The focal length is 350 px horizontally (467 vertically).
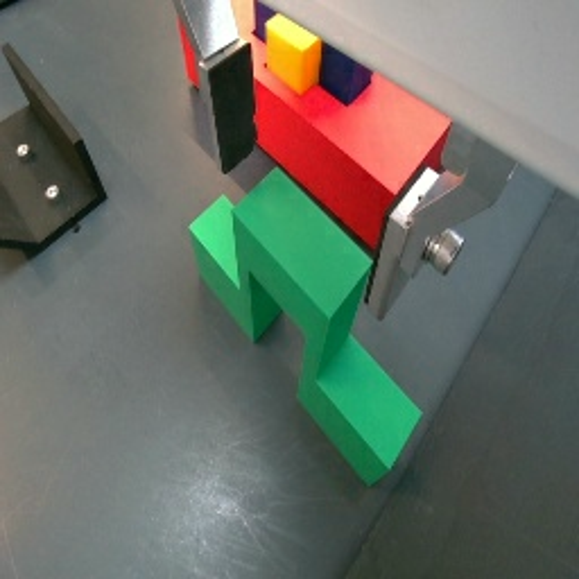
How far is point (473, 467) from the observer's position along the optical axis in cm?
18.6

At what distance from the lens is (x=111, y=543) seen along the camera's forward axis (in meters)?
0.199

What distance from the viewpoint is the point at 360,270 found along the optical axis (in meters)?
0.155

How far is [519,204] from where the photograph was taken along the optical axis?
306 mm

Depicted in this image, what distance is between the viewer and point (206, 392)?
234 millimetres

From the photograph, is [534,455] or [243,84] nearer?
[243,84]

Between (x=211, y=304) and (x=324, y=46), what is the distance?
0.538 ft

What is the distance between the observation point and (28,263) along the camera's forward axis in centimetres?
26.8

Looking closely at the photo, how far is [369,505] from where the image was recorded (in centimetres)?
21.0

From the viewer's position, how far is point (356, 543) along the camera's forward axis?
0.202m

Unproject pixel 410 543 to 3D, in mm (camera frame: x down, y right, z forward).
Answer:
(98, 65, 179)

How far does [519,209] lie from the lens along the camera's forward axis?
0.304 metres

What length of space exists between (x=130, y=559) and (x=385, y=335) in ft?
0.628

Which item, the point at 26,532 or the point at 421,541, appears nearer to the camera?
the point at 421,541

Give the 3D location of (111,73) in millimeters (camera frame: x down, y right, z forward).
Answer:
(-165, -175, 357)

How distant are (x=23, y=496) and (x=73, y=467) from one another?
0.092 feet

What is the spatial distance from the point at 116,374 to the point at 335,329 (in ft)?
0.517

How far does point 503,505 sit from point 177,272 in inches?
8.99

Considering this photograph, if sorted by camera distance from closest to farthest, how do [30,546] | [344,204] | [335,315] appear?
[335,315] < [30,546] < [344,204]

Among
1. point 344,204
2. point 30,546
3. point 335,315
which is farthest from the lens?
point 344,204

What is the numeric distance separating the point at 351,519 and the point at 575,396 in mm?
128

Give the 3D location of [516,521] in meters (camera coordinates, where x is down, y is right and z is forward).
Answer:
(0.079, 0.106, 0.158)

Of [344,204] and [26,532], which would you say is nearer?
[26,532]
